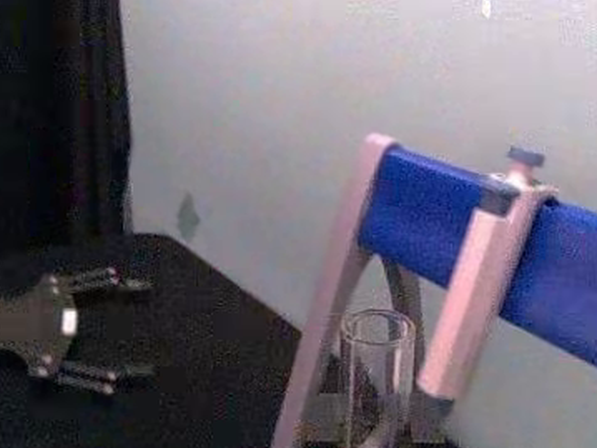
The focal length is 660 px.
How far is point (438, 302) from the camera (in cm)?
56.1
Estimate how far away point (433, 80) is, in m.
0.531
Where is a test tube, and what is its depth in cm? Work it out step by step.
Position in the image: (370, 365)
Edge pixels: (345, 427), (405, 428)
Span in the image = √((405 - 345)² + (428 - 427)²) = 60 px
True span ≈ 1.3 cm
Distance from the camera = focal length · true span / span in the image = 660 · 1.3 / 60 = 14.3 cm
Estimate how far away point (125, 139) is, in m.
1.033
